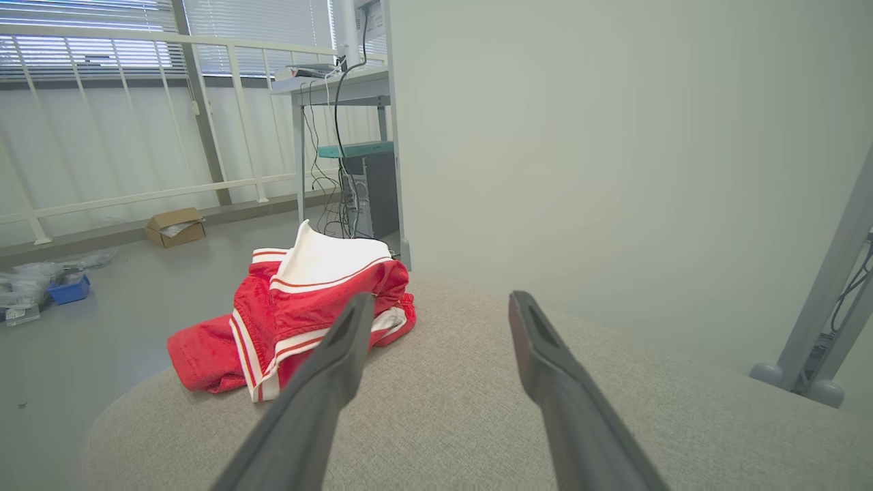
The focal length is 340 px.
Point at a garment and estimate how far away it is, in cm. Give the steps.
Position in the image: (247, 348)
Opposite edges: (173, 364), (394, 260)
Size in the image = √((394 - 173)² + (364 - 260)²) = 244 px
Real size ≈ 22.1 cm
Depth = focal length × real size / size in the image = 340 × 22.1 / 244 = 30.8 cm
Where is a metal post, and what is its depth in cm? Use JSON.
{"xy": [198, 91], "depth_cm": 165.1}
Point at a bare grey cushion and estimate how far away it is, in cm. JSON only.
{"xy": [440, 420], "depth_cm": 26.1}
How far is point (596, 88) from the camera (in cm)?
56.2
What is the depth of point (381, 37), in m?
0.907
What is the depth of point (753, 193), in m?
0.455
